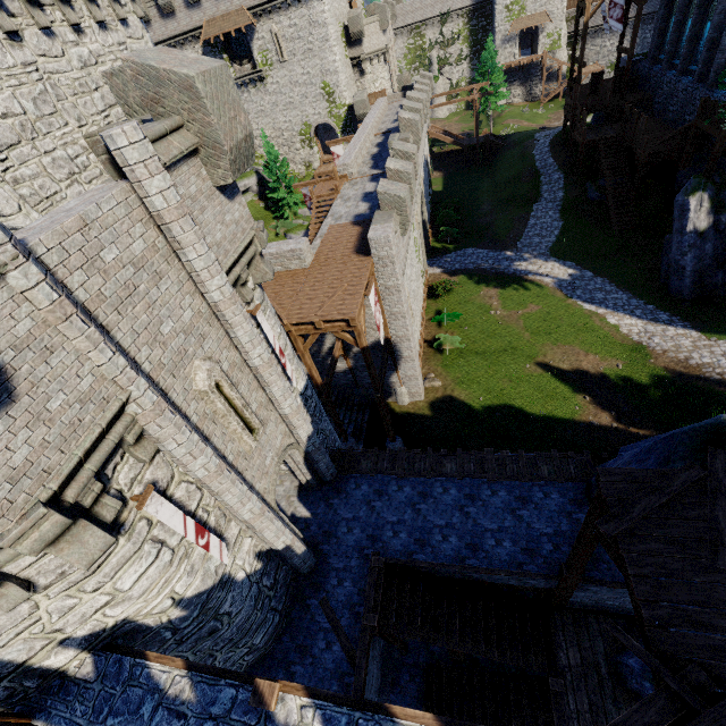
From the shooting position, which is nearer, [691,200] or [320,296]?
[320,296]

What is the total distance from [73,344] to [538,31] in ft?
253

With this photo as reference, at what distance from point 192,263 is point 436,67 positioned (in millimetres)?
74741

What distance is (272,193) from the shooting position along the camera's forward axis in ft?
124

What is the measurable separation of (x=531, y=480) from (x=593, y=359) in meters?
13.6

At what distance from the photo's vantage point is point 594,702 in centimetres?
964

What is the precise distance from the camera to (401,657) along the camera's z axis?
13047 mm

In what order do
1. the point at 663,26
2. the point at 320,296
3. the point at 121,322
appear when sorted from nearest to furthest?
the point at 121,322 → the point at 320,296 → the point at 663,26

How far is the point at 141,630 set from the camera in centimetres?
665

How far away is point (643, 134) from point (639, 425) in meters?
23.7

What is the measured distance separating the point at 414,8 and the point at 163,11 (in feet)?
136

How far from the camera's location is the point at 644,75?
33.7 metres

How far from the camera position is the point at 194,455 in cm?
657

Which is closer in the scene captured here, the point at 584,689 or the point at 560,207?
the point at 584,689

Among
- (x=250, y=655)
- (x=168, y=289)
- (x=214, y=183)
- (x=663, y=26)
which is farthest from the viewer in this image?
(x=663, y=26)

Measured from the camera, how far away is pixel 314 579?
35.8 feet

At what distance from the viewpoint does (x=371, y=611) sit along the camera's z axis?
992cm

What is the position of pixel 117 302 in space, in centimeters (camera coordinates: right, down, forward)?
(-392, -97, 579)

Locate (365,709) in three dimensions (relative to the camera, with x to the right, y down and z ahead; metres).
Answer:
(0.04, 4.69, 4.91)

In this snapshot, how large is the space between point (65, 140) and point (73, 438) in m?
8.72

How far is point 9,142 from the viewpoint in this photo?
7.93 metres

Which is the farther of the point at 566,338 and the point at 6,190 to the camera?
the point at 566,338

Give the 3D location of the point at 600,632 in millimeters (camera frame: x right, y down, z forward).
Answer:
(6930, 7857, 10586)
